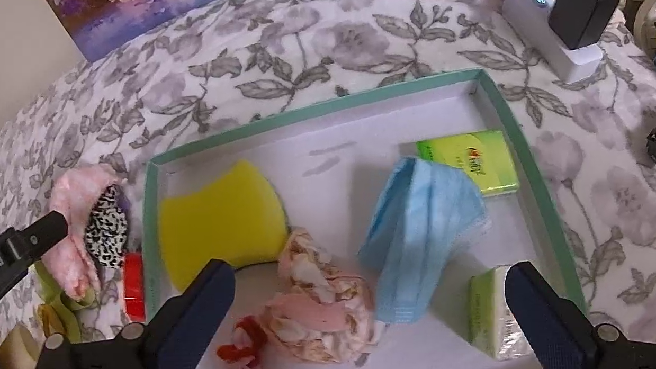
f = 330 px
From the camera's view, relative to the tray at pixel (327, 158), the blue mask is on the right.
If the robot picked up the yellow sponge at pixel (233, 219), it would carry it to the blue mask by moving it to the right in the frame.
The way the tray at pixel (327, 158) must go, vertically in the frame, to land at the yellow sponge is down.
